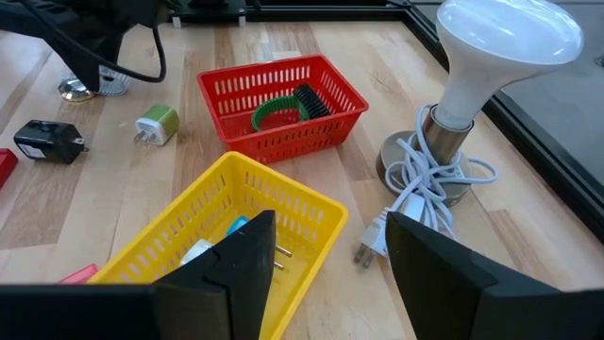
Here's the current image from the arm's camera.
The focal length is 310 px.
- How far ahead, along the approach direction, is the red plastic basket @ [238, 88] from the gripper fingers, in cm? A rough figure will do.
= 27
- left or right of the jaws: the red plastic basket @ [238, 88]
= left
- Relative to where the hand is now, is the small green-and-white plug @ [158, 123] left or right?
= left
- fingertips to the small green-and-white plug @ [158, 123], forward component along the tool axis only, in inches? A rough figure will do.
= 8
